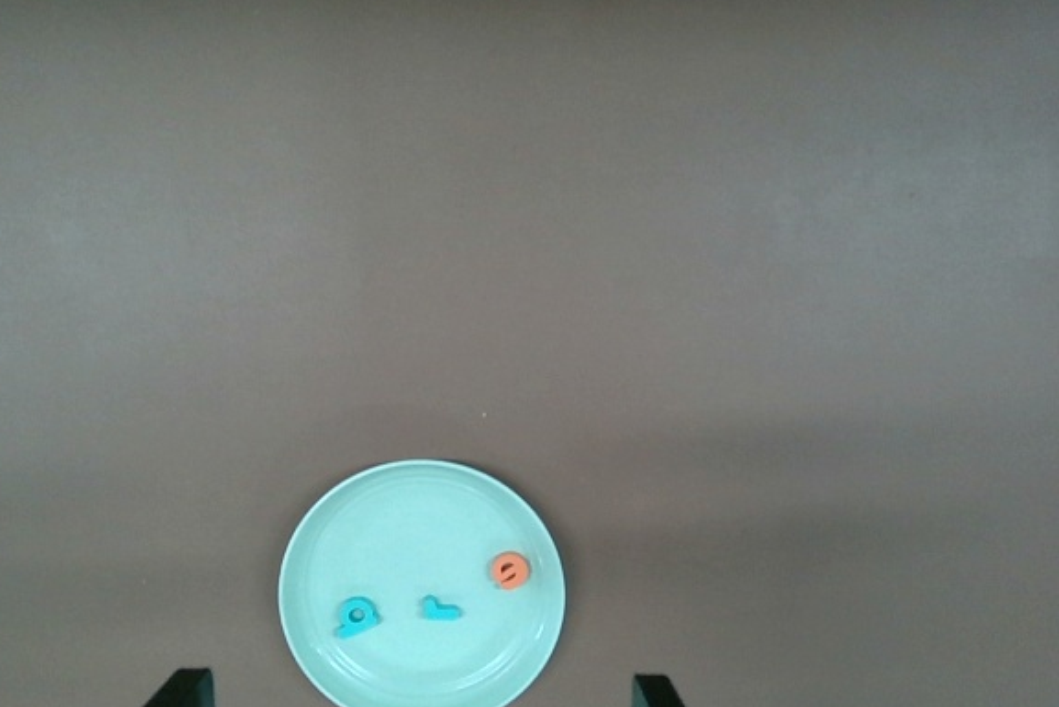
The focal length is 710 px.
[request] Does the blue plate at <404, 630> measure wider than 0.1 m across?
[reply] Yes.
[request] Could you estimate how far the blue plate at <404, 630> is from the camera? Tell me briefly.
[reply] Approximately 0.517 m.
